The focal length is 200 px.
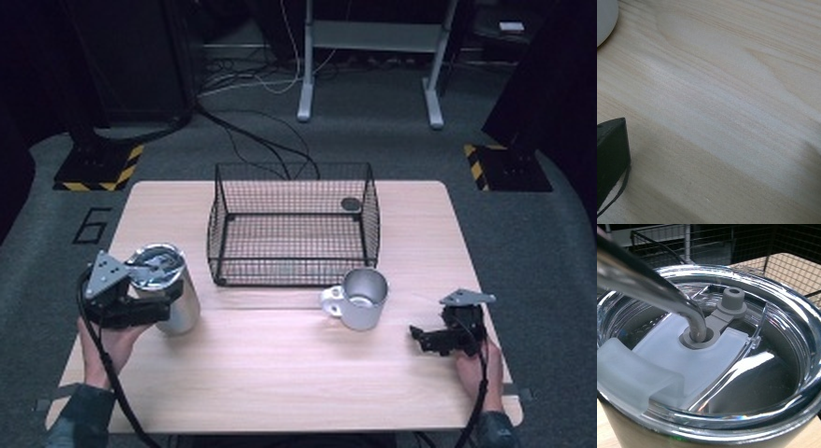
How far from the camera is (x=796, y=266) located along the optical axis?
0.638 m

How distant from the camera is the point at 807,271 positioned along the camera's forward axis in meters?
0.621

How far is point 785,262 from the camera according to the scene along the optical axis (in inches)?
25.60

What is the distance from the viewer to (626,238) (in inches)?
70.40

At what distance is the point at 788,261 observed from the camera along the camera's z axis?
66.8 centimetres

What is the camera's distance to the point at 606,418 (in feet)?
0.797

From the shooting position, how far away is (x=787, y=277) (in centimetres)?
57.7

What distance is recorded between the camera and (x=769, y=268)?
618 millimetres
